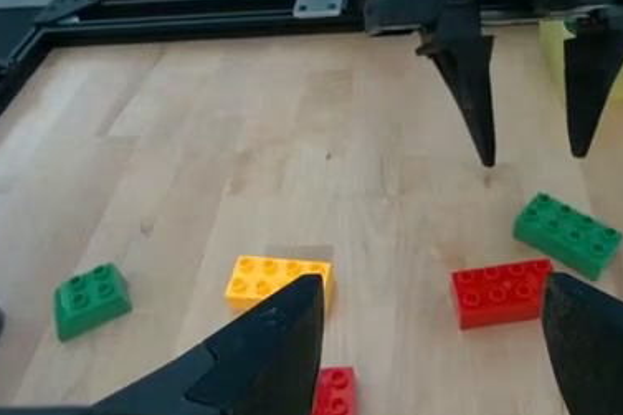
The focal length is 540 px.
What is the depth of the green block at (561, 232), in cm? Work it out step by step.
True size ~ 6.3 cm
Edge pixels: (523, 212), (611, 259)
Size in pixels = sqrt((611 - 523)**2 + (259 - 212)**2) = 100 px
Depth = focal length * true size / size in pixels = 540 * 6.3 / 100 = 34.0 cm
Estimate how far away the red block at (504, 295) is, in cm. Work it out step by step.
True size ~ 3.6 cm
Edge pixels: (500, 265), (508, 322)
Size in pixels = sqrt((508 - 500)**2 + (322 - 265)**2) = 58 px
Depth = focal length * true size / size in pixels = 540 * 3.6 / 58 = 33.5 cm
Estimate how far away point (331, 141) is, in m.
0.457
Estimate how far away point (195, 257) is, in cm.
38.6
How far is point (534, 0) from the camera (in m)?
0.281
